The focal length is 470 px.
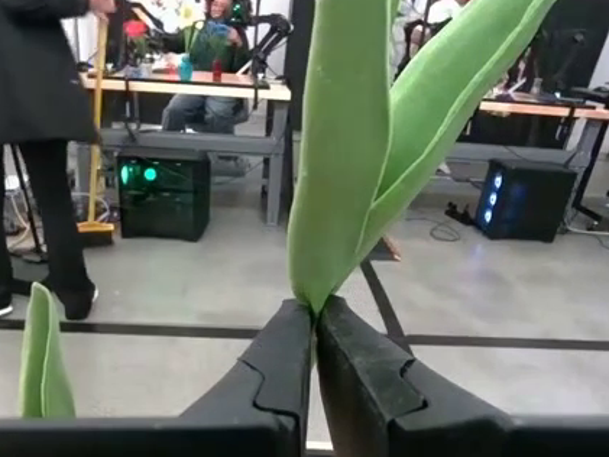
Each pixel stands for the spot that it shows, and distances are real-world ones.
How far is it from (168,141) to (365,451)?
2790 mm

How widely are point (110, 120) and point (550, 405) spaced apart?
263.1 cm

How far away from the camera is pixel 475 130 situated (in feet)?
10.79

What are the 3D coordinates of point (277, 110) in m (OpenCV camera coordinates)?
(-0.171, -0.699, 2.811)

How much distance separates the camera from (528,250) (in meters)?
3.13

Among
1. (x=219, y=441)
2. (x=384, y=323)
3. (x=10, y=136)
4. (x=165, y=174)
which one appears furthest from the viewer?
(x=165, y=174)

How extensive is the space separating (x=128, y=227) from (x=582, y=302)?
254.0 cm

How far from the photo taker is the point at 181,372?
1721 millimetres

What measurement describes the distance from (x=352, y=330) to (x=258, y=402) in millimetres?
30

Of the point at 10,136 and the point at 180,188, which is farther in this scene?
the point at 180,188

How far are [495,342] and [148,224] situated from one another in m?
1.93

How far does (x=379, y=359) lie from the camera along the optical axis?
75mm

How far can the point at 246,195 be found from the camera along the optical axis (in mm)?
3539

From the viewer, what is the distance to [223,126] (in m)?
3.11

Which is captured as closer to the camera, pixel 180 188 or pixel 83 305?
pixel 83 305

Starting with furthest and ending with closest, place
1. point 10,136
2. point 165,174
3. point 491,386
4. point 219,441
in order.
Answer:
point 165,174 → point 491,386 → point 10,136 → point 219,441

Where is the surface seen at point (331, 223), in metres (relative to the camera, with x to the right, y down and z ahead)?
(0.006, -0.001, 0.101)

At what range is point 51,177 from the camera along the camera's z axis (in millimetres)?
1637

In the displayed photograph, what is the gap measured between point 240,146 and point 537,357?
1898 mm

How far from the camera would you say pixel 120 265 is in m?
2.40

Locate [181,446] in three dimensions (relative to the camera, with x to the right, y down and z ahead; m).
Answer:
(-0.009, 0.016, 0.034)

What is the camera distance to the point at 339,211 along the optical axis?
0.10 metres

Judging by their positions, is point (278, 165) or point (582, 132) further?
point (582, 132)
